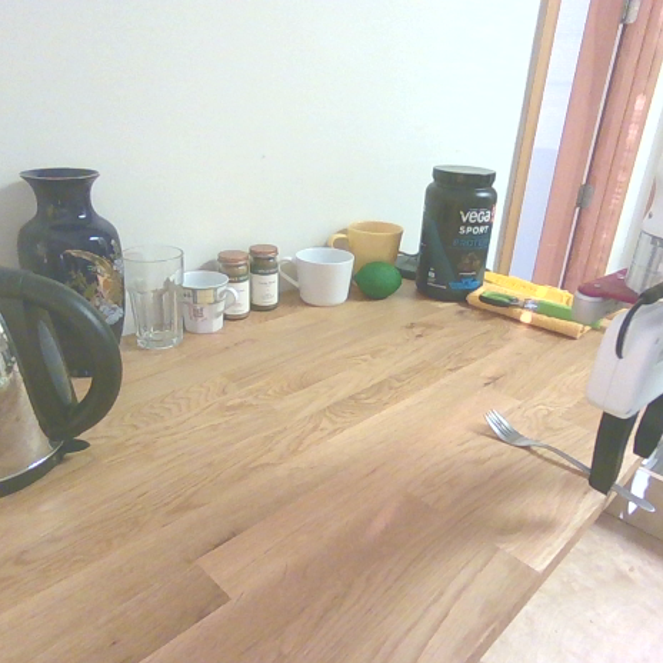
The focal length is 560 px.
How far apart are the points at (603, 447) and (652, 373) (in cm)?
9.2
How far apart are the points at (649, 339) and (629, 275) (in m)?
0.086
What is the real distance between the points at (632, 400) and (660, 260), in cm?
10.9
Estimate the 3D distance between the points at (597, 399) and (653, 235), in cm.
13.3
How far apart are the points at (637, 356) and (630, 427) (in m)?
0.089
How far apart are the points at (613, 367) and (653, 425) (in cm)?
17.3
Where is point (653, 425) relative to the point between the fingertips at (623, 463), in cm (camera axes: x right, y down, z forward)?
3.4, -3.5, 1.0
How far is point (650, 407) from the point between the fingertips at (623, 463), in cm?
6.0
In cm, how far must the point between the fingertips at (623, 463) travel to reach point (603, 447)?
6.6
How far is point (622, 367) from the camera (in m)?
0.407
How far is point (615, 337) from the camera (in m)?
0.409
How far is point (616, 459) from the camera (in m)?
0.475
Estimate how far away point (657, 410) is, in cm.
53.0
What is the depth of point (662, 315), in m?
0.405
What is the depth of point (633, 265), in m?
0.451
